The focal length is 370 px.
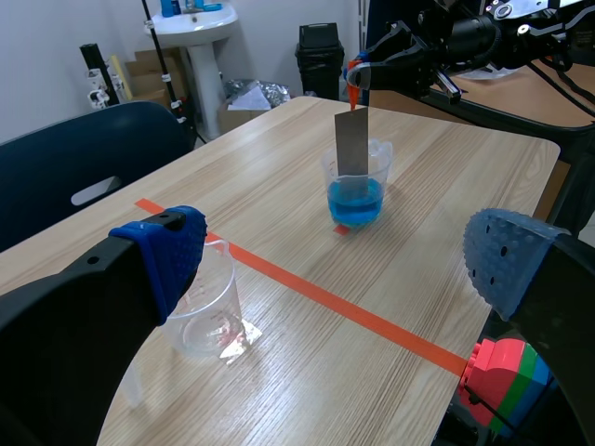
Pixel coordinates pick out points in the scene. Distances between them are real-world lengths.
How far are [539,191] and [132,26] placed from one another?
2646 millimetres

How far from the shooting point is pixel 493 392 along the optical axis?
1.039ft

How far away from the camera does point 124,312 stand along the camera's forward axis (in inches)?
3.37

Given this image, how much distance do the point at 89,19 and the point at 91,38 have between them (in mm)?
102

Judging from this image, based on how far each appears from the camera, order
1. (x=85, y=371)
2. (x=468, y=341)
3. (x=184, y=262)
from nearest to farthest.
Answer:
1. (x=85, y=371)
2. (x=184, y=262)
3. (x=468, y=341)

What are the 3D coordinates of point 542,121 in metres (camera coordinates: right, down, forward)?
(0.465, -0.208, 0.694)

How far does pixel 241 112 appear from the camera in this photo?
2.24 meters

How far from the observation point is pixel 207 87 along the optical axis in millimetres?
2354

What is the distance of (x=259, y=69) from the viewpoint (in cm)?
250.4

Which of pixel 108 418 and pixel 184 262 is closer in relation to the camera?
pixel 184 262

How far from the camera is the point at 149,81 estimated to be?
231.6 cm

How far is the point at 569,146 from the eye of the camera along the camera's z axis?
2.205ft

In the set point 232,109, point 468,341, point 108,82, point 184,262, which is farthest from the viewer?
point 232,109

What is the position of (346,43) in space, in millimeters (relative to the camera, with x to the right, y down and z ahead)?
(325, -1321, 2573)

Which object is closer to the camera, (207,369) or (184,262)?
(184,262)

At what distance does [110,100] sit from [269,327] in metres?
1.78

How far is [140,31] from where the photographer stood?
7.948 feet

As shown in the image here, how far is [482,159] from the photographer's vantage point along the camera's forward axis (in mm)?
631

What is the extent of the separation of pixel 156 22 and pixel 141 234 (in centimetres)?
259.6

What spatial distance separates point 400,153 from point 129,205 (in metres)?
0.48

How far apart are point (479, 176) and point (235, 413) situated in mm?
505

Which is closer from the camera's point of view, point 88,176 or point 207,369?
point 207,369

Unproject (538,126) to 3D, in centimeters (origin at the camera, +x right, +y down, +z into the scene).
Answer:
(45.2, -19.5, 68.6)
